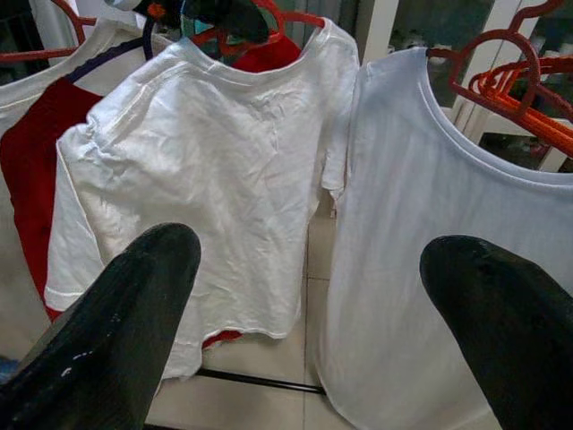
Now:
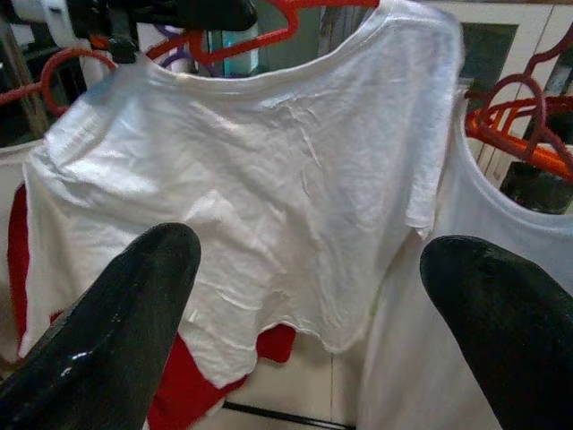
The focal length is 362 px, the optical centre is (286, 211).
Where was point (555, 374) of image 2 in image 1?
on the gripper
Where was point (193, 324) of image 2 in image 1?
hidden
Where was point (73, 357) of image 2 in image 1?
on the gripper
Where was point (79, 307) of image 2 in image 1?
on the gripper
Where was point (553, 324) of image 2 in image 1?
on the gripper
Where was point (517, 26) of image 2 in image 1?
out of view
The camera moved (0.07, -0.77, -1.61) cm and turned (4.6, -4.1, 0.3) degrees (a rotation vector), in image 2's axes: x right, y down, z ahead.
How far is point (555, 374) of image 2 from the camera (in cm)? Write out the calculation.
In image 1: it moves with the camera, so can't triangulate
Estimated depth: about 6.2 cm
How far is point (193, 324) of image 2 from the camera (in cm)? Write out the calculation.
In image 1: hidden, so can't triangulate
Estimated depth: about 52.8 cm
